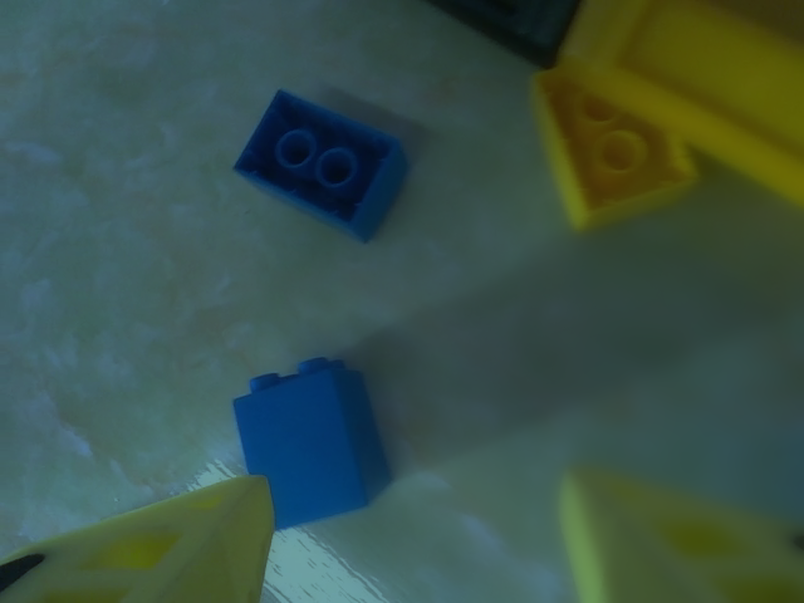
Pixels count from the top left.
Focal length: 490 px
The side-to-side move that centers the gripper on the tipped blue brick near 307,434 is 2.9 centimeters to the left.
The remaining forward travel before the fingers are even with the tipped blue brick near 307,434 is 3.8 centimeters.
